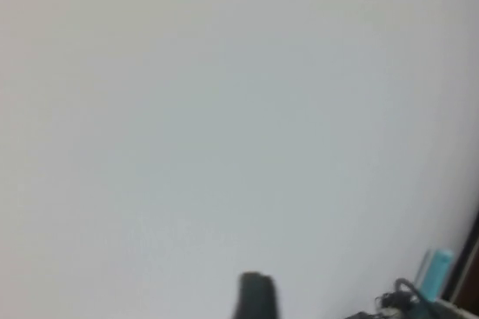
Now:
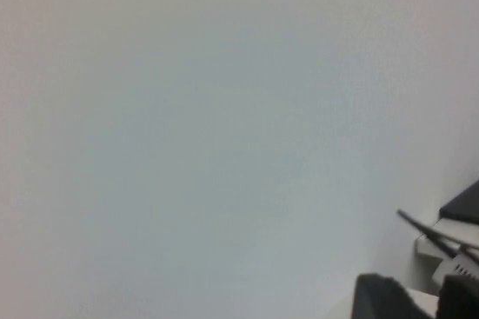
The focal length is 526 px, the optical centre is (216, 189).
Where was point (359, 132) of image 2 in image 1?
[271, 235]
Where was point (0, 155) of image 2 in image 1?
out of view
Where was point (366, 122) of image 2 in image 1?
[280, 228]
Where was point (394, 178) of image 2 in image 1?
[286, 289]
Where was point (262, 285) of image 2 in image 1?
out of view
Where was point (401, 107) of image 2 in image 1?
[312, 225]
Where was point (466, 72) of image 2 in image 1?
[373, 215]
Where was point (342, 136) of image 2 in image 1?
[256, 233]
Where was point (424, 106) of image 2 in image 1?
[331, 232]
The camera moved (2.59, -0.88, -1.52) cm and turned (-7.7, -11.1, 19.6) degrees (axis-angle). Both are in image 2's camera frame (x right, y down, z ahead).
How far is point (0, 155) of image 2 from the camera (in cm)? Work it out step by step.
In image 1: out of view, so can't triangulate
Estimated depth ≈ 43.2 cm
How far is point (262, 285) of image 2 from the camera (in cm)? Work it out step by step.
In image 1: out of view, so can't triangulate
Estimated depth ≈ 75.8 cm
